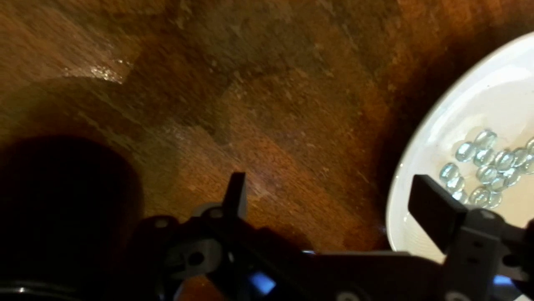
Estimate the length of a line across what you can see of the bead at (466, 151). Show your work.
Real size ≈ 1.7 cm
Edges: (459, 161), (472, 144)
Size in the image = √((472 − 459)² + (161 − 144)²) = 21 px
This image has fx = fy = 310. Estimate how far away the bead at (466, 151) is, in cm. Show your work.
Distance = focal length × real size ÷ size in the image = 310 × 1.7 ÷ 21 = 25.1 cm
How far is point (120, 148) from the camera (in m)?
0.17
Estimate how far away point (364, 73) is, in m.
0.20
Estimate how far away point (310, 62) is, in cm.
18.3
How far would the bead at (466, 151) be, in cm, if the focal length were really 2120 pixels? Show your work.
Distance = focal length × real size ÷ size in the image = 2120 × 1.7 ÷ 21 = 171.6 cm
